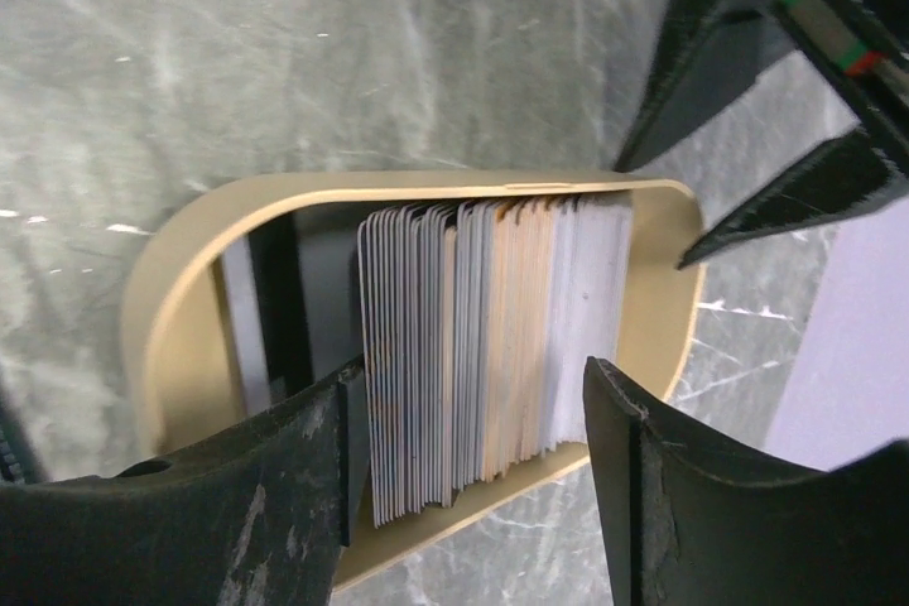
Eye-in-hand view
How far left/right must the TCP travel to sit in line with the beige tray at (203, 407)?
From here, 2.7 in to the left.
